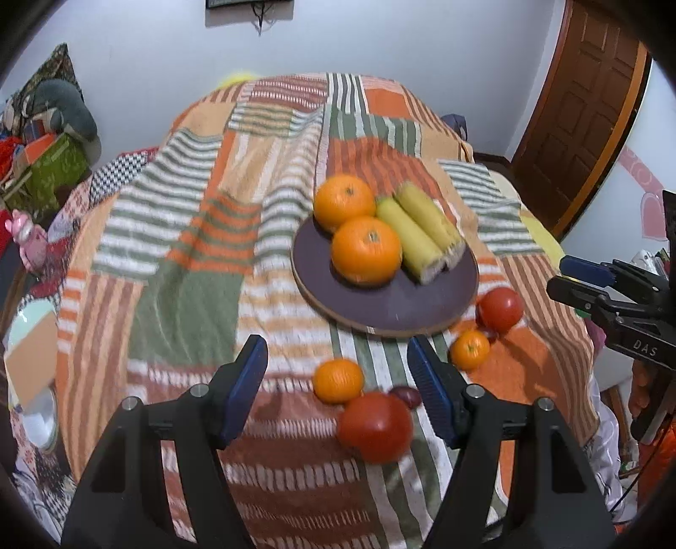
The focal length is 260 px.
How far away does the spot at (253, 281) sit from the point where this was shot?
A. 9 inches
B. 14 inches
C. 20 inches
A.
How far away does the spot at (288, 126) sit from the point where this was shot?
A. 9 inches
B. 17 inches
B.
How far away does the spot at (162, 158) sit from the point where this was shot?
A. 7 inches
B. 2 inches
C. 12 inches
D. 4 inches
C.
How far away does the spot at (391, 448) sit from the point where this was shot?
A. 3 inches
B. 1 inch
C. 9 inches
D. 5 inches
D.
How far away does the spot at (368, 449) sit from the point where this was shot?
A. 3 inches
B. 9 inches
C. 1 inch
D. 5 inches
D.
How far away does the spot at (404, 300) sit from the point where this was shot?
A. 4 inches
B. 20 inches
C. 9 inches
C.
